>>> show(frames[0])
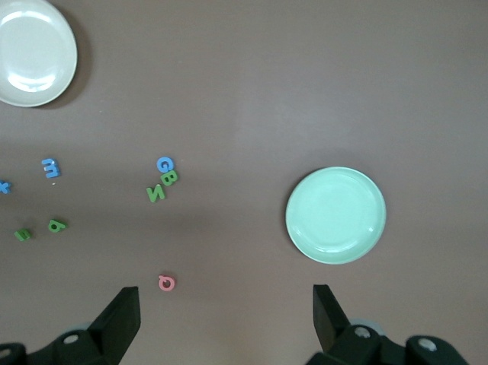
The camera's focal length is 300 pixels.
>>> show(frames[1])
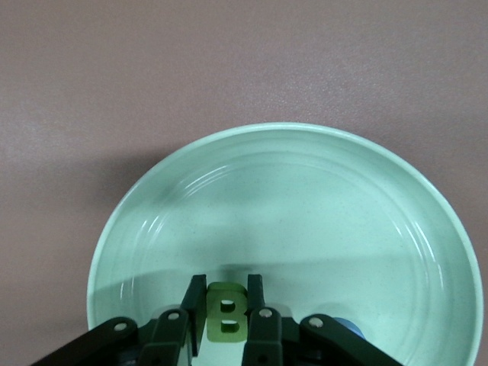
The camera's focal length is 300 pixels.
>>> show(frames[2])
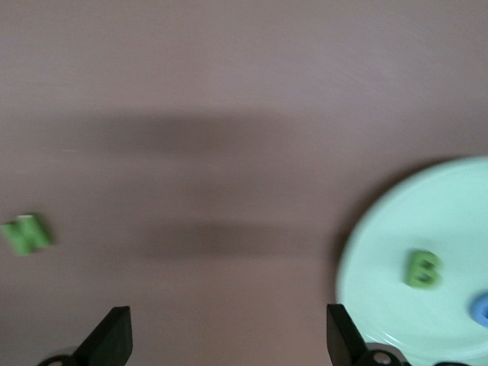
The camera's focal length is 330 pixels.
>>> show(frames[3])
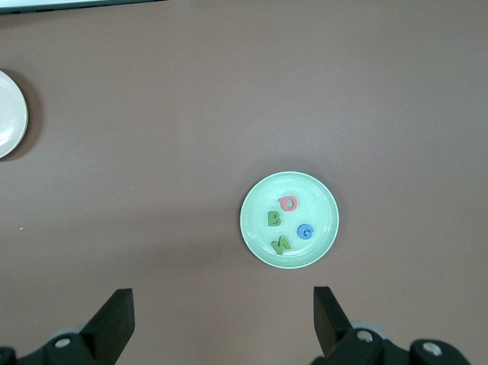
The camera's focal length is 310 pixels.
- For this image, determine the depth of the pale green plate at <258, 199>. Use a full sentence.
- The camera sees the pale green plate at <258, 199> at a depth of 631 millimeters.
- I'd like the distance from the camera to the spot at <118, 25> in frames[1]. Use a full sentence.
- The range from the camera to the spot at <118, 25> in frames[1] is 153 millimeters.
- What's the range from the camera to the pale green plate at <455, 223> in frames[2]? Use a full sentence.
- The camera sees the pale green plate at <455, 223> in frames[2] at a depth of 257 millimeters.
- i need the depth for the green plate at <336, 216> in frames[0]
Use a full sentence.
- The green plate at <336, 216> in frames[0] lies at roughly 606 millimeters from the camera.
